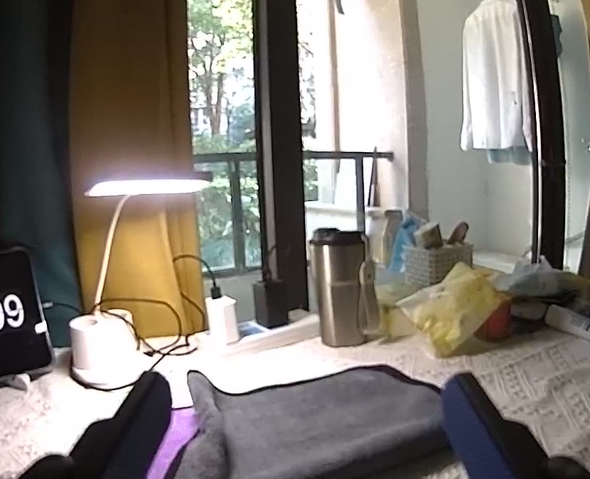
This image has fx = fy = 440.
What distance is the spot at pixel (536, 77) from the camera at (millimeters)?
1084 millimeters

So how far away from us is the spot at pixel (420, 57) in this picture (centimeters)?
242.4 centimeters

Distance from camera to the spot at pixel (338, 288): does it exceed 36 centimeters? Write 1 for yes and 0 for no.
1

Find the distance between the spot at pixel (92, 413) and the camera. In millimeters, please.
421 millimeters

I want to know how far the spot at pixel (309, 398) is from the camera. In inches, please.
17.7 inches

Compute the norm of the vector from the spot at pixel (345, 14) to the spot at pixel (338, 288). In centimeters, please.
284.8 centimeters

